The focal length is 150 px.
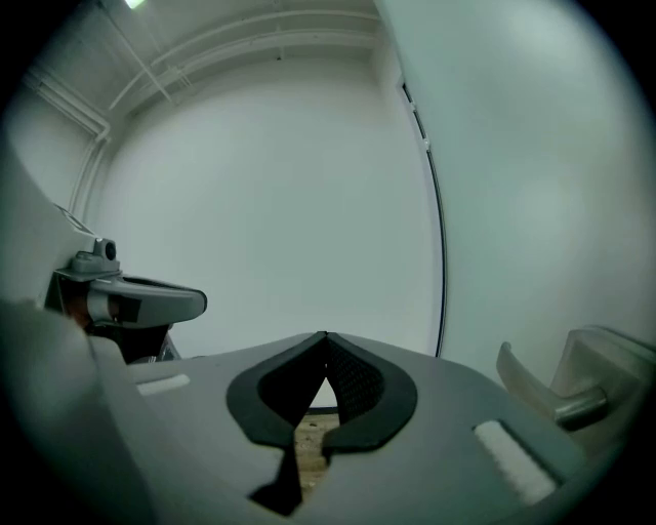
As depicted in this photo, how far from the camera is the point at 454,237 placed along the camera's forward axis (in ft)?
1.80

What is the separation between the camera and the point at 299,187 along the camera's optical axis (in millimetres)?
677

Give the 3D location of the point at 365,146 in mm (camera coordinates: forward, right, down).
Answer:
(699, 198, -604)

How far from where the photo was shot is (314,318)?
2.214ft

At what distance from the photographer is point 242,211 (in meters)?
0.66

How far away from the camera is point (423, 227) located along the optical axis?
693 mm

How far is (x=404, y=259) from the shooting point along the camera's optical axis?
2.321 feet

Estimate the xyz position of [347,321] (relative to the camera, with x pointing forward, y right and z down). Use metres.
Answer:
(0.684, 0.092, 0.285)

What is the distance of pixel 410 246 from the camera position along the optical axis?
71.3 cm

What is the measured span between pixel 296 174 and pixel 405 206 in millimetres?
558

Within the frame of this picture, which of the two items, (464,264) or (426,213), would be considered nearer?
(464,264)

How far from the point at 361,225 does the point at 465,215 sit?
1.465ft

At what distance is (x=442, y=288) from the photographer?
607mm

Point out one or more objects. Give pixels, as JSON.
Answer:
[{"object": "handle", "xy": [559, 395]}]

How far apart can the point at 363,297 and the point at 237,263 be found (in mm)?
604

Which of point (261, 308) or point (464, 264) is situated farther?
point (261, 308)

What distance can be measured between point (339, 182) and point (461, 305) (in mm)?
766
